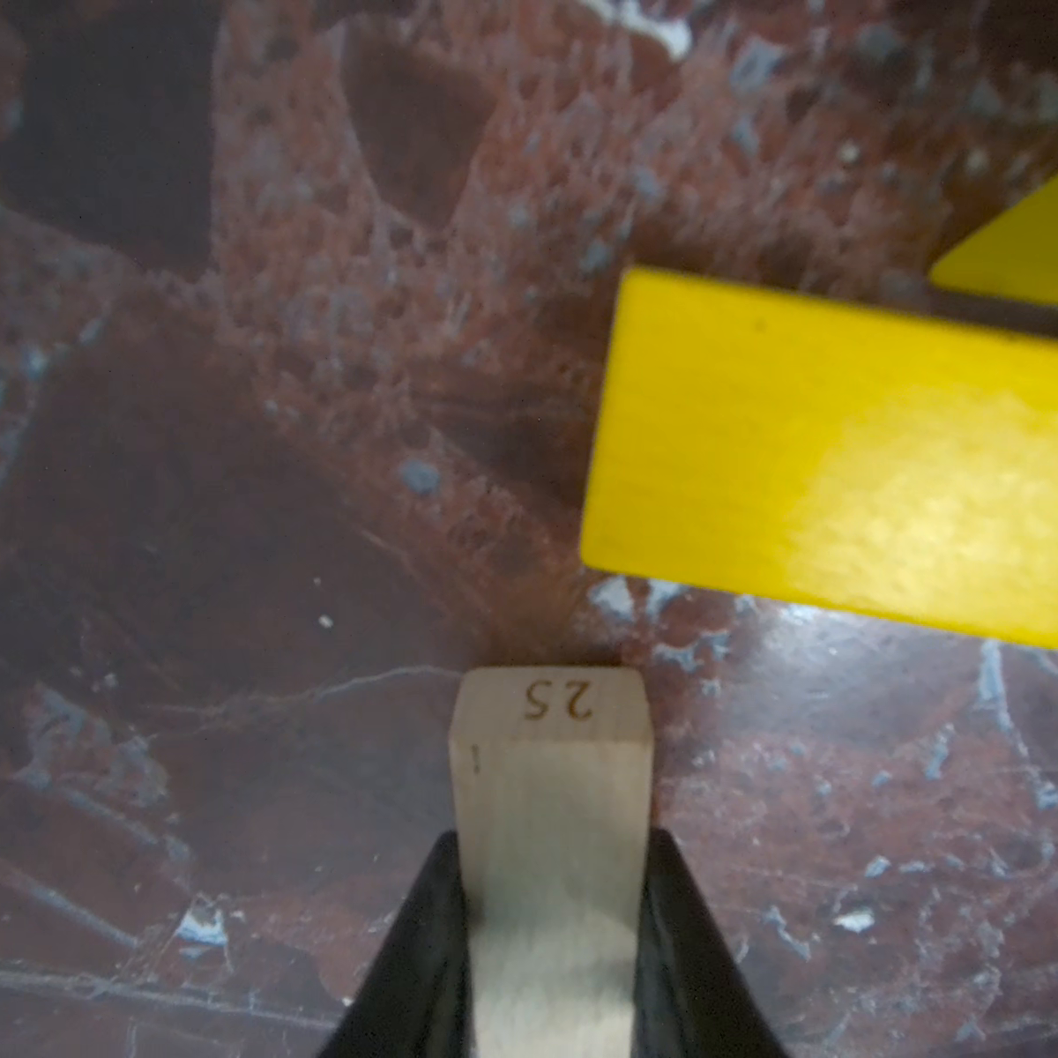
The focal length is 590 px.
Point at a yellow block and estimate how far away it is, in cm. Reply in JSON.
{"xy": [968, 479], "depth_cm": 5.9}
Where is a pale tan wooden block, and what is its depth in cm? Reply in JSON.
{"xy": [551, 740], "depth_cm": 7.2}
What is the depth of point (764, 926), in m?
0.10
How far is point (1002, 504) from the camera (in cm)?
6.0
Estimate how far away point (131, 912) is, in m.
0.12
